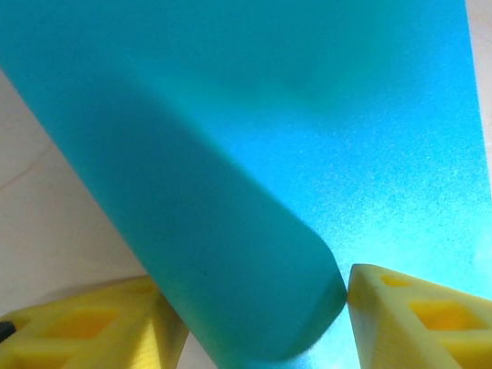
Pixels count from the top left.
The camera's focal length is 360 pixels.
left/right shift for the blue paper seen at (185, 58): left 1.4 centimeters
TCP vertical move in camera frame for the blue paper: up
